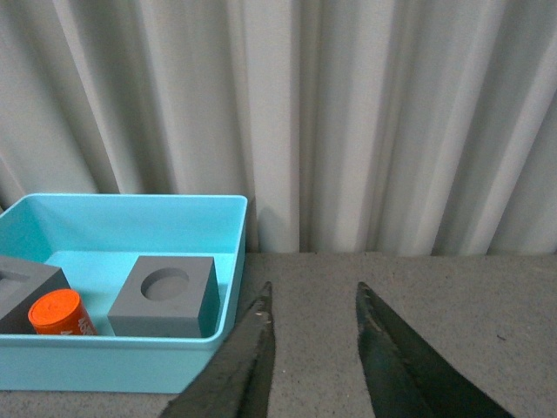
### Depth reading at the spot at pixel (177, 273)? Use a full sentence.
The spot at pixel (177, 273) appears at a camera distance of 39.4 centimeters.

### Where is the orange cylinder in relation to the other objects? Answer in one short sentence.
The orange cylinder is in the light blue box, between the two grey blocks.

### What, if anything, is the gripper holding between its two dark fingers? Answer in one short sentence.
The gripper is holding nothing.

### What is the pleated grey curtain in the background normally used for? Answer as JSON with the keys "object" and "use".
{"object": "curtain", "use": "blocking light or screening off a space"}

